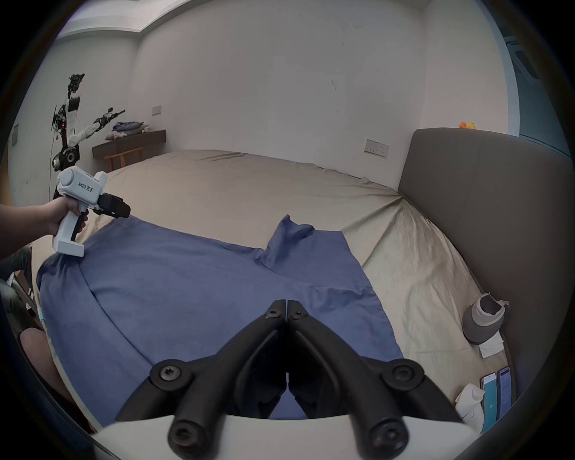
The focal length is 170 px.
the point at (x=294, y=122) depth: 1081 millimetres
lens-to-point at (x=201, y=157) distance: 1048 millimetres
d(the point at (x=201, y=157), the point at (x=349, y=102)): 1120 millimetres
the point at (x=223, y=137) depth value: 1239 millimetres
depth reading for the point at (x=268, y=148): 1222 millimetres
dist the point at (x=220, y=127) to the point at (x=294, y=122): 632 millimetres
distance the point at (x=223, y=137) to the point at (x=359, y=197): 1200 millimetres
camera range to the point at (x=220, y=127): 1194 millimetres
